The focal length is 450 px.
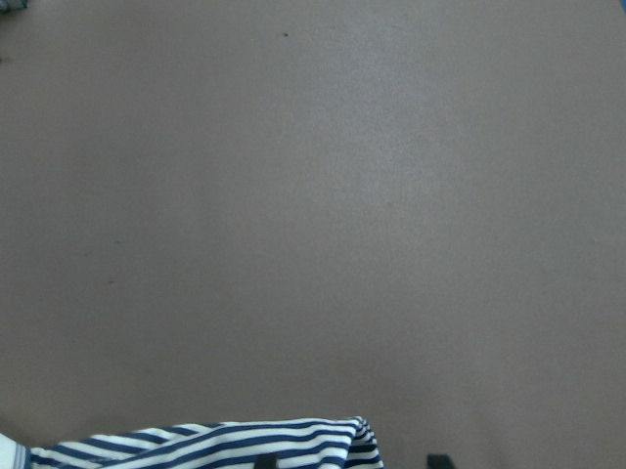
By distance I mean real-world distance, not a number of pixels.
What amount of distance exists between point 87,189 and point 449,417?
0.224 m

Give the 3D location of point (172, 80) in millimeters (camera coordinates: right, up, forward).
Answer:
(-85, 92, 273)

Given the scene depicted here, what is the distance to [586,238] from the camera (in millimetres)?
236

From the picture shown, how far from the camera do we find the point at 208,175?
25.3 centimetres

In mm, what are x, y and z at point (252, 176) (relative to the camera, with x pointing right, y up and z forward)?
(-34, 32, 252)

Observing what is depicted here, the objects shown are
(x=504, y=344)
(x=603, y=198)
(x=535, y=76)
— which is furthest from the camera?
(x=535, y=76)

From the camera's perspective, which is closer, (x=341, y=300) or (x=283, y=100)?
(x=341, y=300)

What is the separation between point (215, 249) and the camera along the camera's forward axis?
9.44 inches

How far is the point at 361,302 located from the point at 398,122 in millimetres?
107

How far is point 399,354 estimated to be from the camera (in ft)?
0.724

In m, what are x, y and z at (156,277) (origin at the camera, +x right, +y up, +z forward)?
(-0.082, -0.023, 0.236)

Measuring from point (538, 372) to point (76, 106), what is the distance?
29.2 cm

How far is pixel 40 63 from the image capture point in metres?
0.279

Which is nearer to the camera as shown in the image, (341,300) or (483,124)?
(341,300)

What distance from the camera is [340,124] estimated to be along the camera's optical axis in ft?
0.855

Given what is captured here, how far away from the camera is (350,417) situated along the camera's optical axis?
0.212m

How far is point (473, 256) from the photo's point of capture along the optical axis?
0.235m

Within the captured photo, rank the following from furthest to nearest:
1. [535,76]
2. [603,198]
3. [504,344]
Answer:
[535,76] → [603,198] → [504,344]

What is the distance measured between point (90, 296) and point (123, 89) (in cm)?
12.5

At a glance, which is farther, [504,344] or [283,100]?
[283,100]

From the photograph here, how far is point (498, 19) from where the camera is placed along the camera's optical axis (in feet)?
0.921

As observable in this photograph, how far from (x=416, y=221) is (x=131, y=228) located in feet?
0.503

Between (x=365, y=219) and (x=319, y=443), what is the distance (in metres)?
0.112
